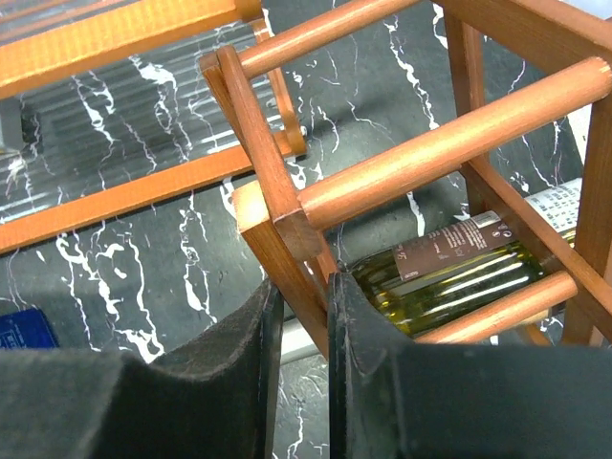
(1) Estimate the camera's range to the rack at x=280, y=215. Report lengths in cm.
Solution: 11.0 centimeters
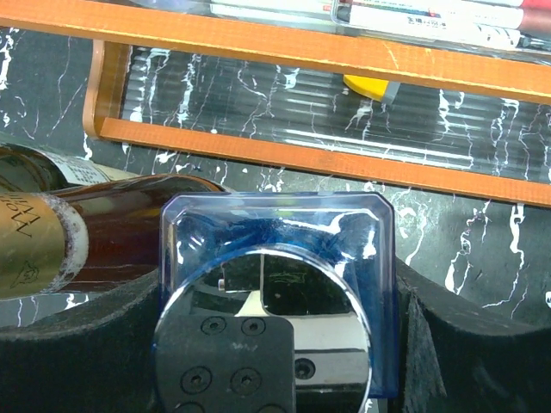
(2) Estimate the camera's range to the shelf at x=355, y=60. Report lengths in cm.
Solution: 20.6 centimeters
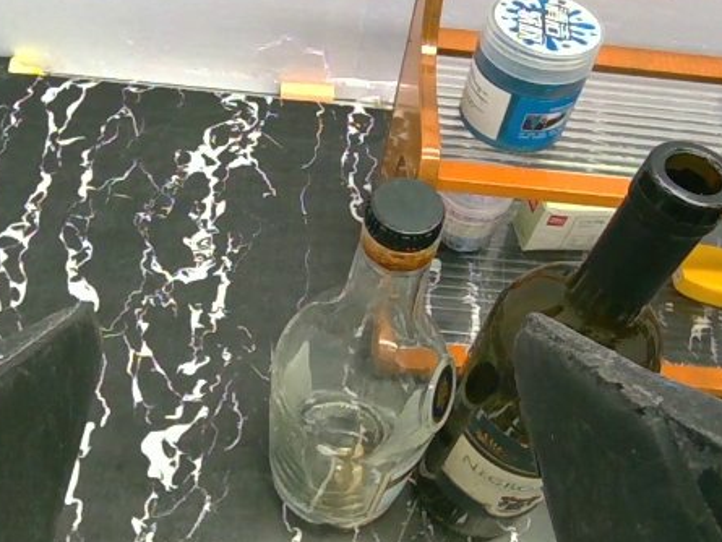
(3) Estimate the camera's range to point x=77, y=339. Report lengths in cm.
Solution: 13.4 centimeters
